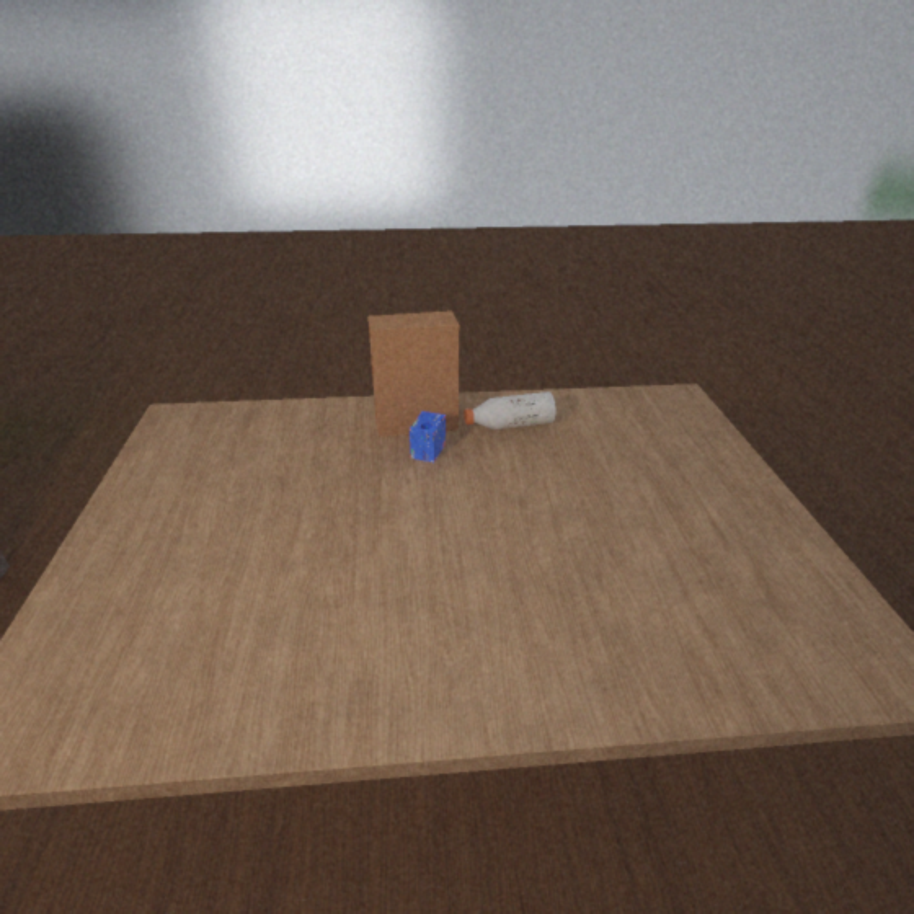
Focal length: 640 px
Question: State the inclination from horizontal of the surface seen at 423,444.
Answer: approx. 90 deg

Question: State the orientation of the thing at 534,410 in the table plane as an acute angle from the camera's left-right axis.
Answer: approx. 13 deg

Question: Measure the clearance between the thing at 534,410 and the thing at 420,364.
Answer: approx. 1.3 centimetres

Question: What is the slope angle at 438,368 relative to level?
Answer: approx. 90 deg

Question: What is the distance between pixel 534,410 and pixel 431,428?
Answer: approx. 21.8 centimetres

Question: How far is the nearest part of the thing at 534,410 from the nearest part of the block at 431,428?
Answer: approx. 5.4 centimetres

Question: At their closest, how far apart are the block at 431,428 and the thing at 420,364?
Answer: approx. 2.5 centimetres

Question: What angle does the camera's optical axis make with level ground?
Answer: approx. 34 deg

